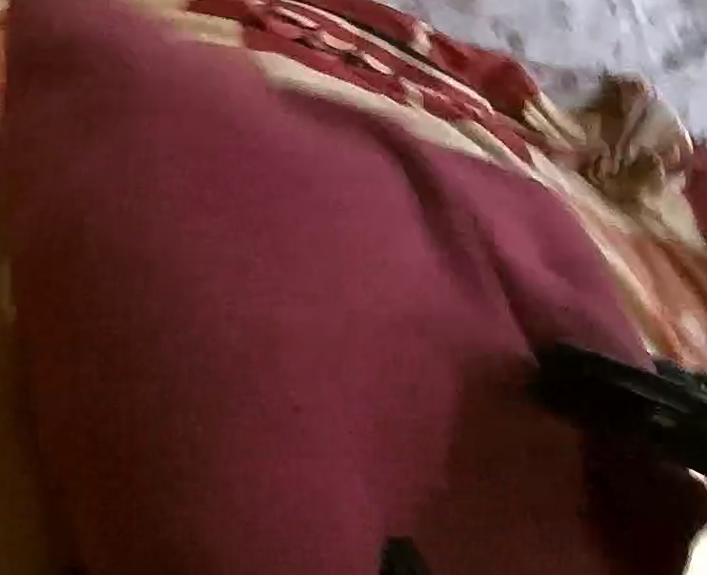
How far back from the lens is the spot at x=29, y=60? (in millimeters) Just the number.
127

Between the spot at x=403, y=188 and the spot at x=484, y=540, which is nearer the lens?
spot at x=484, y=540

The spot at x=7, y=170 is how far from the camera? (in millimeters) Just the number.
114

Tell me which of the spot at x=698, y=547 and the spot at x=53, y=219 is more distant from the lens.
spot at x=698, y=547

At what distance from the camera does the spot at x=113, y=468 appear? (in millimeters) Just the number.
85

